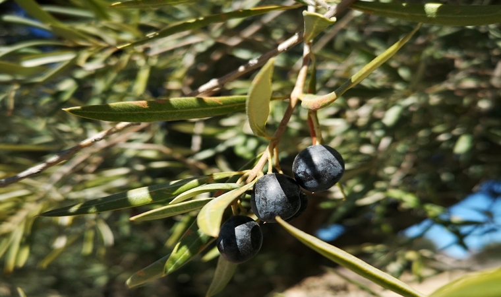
The distance from the camera to the sunlit leaf at (136, 196) comes out to 183 mm.
Measured from the camera, the ripe olive fruit at (318, 167) is 175 mm away.
The z-distance from the camera to the cluster of olives at (279, 199) is 170 mm.
The range from the camera to point (121, 200) is 181 mm.
Between the sunlit leaf at (136, 196) and point (149, 106), the distance is 25 mm.
The estimated depth of point (149, 106) from the camera is 177 mm.
Relative to the camera, point (229, 247) sits at a depth of 173 mm.
